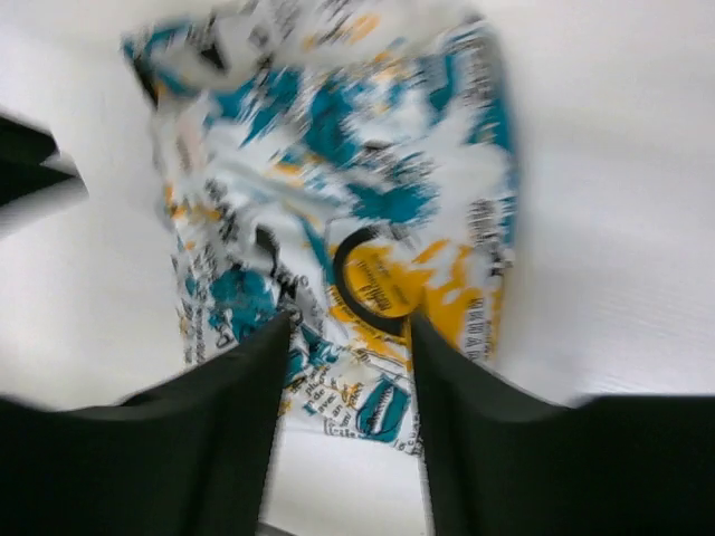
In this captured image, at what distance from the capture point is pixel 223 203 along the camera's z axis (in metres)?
0.259

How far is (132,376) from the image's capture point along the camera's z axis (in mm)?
393

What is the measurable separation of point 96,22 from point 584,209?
0.370 meters

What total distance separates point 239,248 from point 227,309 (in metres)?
0.048

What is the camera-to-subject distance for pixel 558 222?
288 millimetres

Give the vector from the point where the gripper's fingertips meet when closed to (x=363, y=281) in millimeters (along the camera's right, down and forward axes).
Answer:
(3, -9, 121)

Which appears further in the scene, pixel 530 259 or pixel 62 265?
pixel 62 265

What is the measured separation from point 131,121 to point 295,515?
0.360 metres

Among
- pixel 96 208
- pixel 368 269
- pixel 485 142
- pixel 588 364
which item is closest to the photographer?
pixel 485 142

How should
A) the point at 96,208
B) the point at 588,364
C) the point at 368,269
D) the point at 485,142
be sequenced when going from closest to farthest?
the point at 485,142 → the point at 368,269 → the point at 588,364 → the point at 96,208

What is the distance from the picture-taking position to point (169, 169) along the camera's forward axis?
10.37 inches

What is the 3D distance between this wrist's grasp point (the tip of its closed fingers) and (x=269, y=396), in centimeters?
4.1

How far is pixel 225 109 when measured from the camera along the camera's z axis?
247 mm

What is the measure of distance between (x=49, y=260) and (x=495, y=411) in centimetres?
43.2

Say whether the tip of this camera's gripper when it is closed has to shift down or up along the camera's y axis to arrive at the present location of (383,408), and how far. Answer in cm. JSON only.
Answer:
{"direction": "down", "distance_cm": 7.3}

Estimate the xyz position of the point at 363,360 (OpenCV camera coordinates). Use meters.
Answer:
(-0.003, 0.062, 0.284)

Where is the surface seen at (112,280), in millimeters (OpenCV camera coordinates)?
(-218, 14, 372)

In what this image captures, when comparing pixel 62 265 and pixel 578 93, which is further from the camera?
pixel 62 265

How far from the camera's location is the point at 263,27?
26.9 cm

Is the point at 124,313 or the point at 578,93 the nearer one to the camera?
the point at 578,93

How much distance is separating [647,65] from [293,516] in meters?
0.439

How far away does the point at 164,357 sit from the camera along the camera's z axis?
38.0 cm

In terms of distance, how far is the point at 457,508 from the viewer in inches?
2.84

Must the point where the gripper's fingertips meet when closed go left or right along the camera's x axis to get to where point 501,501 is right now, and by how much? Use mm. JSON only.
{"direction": "right", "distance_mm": 24}

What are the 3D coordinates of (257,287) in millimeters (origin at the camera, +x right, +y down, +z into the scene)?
(-71, 15, 283)

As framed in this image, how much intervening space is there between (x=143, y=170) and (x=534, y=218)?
0.293 metres

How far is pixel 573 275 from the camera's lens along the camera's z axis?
0.294 metres
